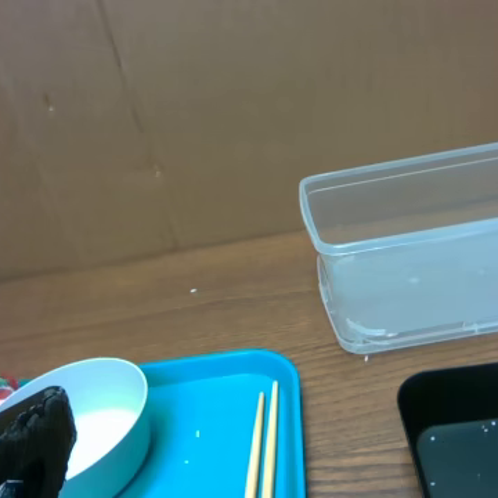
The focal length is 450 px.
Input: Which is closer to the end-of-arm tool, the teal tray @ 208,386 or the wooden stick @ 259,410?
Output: The wooden stick
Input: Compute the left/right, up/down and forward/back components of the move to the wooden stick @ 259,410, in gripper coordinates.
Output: Left by 2.0 cm / down by 17.8 cm / forward by 18.1 cm
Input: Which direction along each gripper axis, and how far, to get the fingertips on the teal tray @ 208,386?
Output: Left by 6.5 cm / down by 18.9 cm / forward by 21.9 cm
